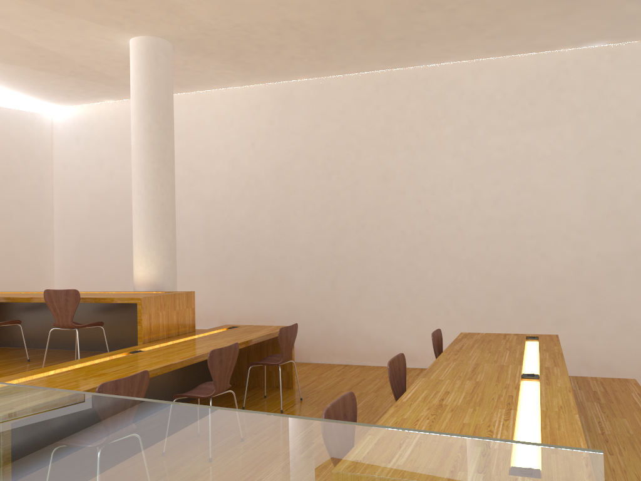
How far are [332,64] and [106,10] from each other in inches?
95.6

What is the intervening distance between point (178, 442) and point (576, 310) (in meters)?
4.86

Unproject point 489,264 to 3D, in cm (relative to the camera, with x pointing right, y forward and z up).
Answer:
(182, 599, -26)

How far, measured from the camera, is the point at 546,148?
581cm

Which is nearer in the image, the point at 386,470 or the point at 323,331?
the point at 386,470

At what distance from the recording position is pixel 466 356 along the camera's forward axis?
11.9 ft

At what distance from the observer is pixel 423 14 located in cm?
507

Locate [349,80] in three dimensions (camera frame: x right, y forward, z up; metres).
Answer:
(0.35, 6.61, 1.91)

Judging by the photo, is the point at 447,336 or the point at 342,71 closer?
the point at 447,336

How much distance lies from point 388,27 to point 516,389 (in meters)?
3.85

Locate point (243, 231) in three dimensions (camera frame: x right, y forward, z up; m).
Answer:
(-0.98, 7.09, 0.12)

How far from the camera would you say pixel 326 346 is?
6656 mm

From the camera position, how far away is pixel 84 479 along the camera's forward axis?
2135 millimetres

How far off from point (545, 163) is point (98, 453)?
5.15 meters

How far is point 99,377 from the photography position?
323 centimetres

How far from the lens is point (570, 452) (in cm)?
140

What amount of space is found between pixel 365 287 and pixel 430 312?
79 cm

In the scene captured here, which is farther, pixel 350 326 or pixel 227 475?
pixel 350 326

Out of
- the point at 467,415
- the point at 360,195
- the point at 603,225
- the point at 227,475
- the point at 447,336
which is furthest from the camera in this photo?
the point at 360,195

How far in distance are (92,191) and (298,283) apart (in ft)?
11.4

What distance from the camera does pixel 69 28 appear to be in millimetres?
5417

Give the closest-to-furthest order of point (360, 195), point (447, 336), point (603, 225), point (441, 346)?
point (441, 346), point (603, 225), point (447, 336), point (360, 195)

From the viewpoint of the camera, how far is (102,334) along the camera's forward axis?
5.61 m
